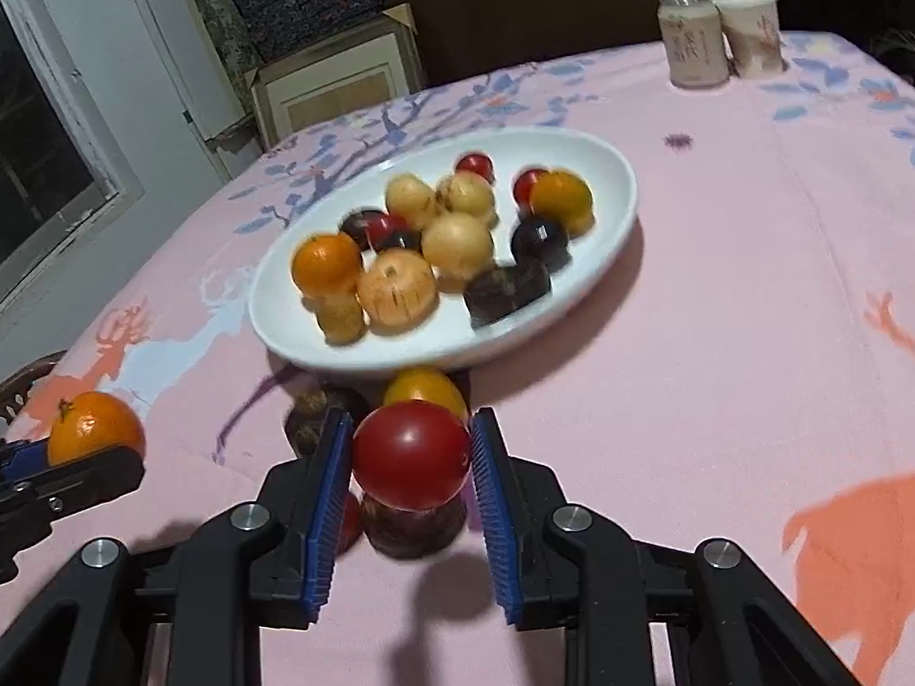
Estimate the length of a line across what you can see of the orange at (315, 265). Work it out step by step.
Real size ≈ 4.6 cm
Endpoints: (291, 269), (361, 259)
Size in pixels = √((361 - 291)² + (269 - 259)²) = 71 px
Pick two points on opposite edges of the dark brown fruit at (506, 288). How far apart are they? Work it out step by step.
Real size ≈ 4.3 cm
Endpoints: (467, 307), (546, 269)
Size in pixels = √((546 - 467)² + (307 - 269)²) = 88 px
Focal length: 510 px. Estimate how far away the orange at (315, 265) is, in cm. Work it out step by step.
Depth = focal length × real size / size in pixels = 510 × 4.6 / 71 = 33.0 cm
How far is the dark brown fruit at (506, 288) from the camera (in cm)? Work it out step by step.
Depth = focal length × real size / size in pixels = 510 × 4.3 / 88 = 24.9 cm
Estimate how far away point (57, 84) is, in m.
1.14
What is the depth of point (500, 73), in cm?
63.7
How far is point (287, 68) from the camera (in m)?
1.51
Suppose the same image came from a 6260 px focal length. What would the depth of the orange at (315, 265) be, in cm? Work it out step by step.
Depth = focal length × real size / size in pixels = 6260 × 4.6 / 71 = 405.6 cm
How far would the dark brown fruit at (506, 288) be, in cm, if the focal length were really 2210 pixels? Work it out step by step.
Depth = focal length × real size / size in pixels = 2210 × 4.3 / 88 = 108.0 cm
